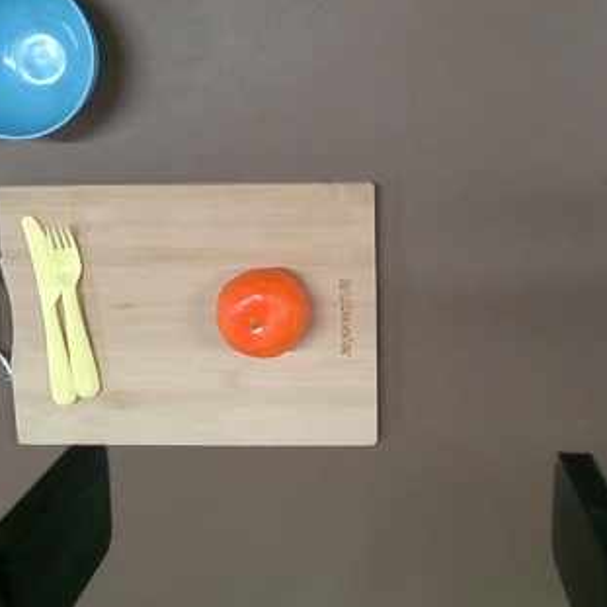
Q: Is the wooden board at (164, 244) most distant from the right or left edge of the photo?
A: right
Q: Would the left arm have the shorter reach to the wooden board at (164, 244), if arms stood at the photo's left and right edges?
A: yes
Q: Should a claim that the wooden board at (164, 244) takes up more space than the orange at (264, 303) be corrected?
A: no
